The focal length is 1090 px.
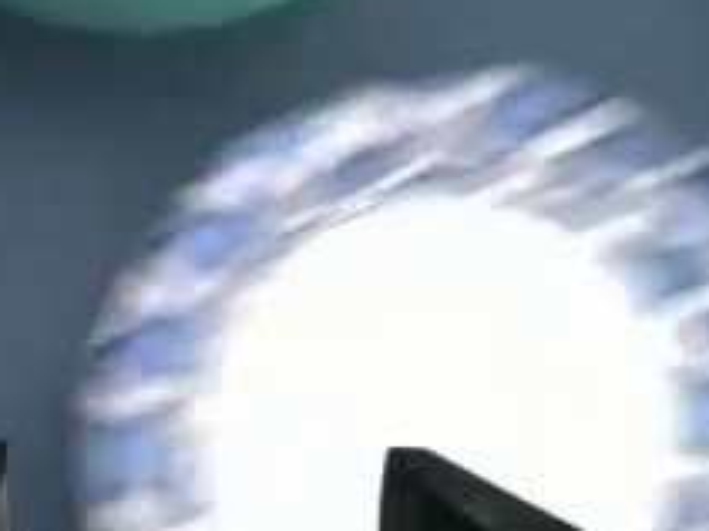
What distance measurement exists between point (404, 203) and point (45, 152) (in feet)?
0.308

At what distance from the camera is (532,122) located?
0.902 feet

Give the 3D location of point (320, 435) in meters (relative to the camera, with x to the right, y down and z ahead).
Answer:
(-0.009, 0.039, 0.255)

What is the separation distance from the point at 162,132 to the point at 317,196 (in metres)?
0.056

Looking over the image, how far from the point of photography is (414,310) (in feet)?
0.869

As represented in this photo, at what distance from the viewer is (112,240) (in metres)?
0.278

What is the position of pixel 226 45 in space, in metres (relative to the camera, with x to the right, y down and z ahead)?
(-0.035, -0.059, 0.297)

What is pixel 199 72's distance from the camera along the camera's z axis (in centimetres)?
29.3

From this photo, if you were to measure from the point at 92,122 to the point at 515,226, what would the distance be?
0.359 ft

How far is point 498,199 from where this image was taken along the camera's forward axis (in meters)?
0.273

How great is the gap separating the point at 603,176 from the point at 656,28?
0.070m

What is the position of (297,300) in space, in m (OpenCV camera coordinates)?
(-0.014, 0.008, 0.256)

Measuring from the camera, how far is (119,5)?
9.13 inches

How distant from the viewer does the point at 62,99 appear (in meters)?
0.284

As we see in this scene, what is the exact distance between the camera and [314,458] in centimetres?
25.3

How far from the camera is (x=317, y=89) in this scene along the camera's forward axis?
30.1 cm

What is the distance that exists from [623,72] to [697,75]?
2.1cm
